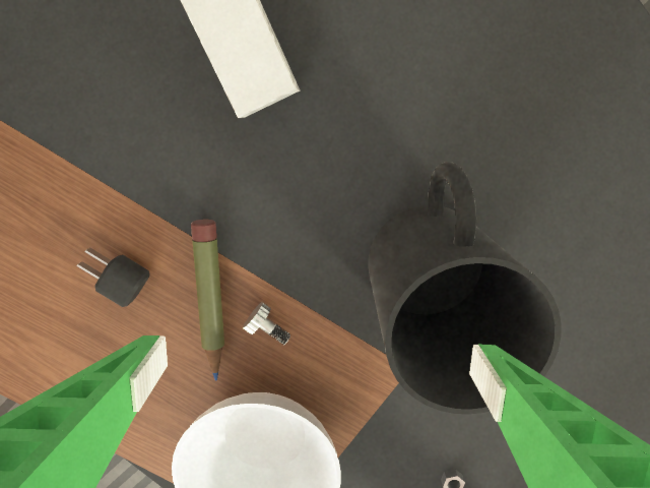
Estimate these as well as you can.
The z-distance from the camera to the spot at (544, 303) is 22.4 cm.
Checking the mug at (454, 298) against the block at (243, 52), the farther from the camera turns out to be the mug.
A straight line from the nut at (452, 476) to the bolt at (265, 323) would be 20.3 cm long.
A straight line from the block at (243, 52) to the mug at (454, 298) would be 21.8 cm long.
